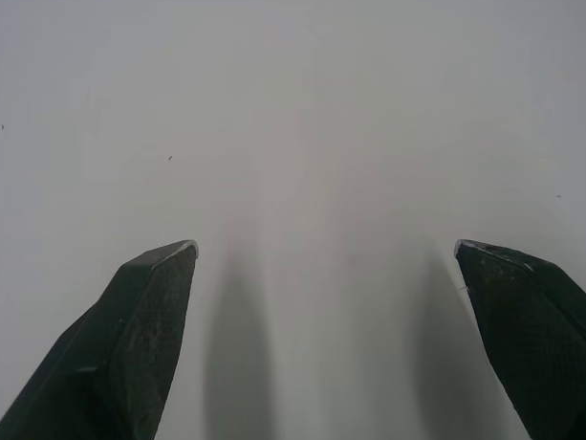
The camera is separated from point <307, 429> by 0.10 m.
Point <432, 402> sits 0.09 m from the camera.
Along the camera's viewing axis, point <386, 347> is 0.10 m out.
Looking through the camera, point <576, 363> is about 0.06 m away.
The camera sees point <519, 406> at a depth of 0.07 m.
